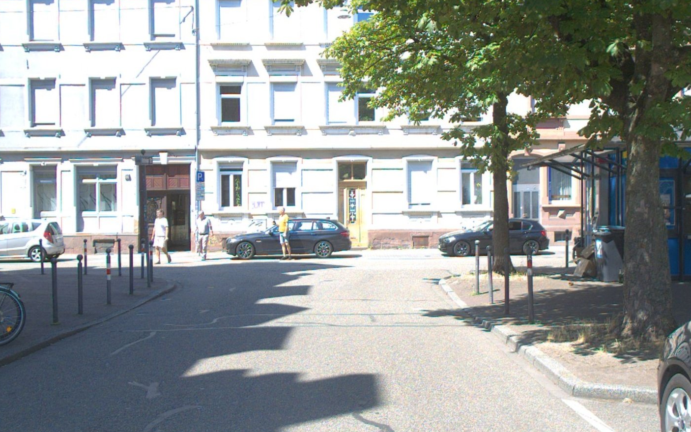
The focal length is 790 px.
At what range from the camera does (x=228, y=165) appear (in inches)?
1392

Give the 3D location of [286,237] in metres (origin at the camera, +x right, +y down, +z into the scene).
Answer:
(-2.22, 0.77, 29.88)

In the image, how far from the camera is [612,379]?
7.29 metres

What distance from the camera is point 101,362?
9.18m

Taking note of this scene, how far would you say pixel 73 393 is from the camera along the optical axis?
7.54m

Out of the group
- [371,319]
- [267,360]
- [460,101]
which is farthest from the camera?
[460,101]

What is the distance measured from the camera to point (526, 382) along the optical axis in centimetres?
772

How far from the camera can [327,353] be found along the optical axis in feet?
30.3

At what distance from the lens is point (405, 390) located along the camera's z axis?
7.38m

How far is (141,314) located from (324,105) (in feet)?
73.4

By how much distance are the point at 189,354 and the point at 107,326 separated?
11.3ft

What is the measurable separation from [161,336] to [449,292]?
6.94m

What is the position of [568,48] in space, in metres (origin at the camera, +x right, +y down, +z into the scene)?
(2.49, -1.78, 8.81)

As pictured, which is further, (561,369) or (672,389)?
(561,369)

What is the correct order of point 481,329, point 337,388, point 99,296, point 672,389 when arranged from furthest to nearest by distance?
point 99,296
point 481,329
point 337,388
point 672,389

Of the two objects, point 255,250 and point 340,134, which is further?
point 340,134

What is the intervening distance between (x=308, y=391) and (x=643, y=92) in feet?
16.3

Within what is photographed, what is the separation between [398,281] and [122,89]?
20.9m

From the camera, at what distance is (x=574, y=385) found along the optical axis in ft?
24.1

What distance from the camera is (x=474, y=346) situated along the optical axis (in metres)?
9.75

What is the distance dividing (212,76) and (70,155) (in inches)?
277

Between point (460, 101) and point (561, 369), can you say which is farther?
point (460, 101)

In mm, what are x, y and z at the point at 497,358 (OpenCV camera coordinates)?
(1727, 1545, 8997)
